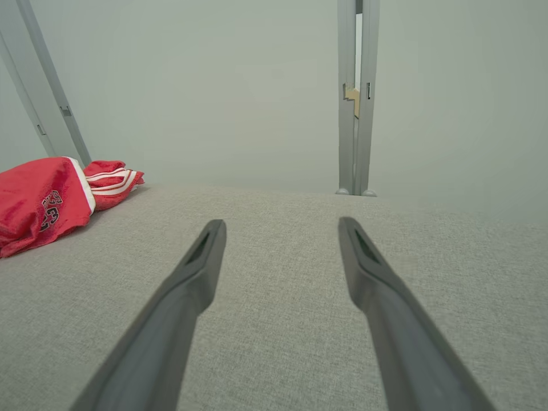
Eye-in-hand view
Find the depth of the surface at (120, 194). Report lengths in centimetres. 50.9 cm
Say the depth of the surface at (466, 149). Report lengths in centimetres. 60.5 cm
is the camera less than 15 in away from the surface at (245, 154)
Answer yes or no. no
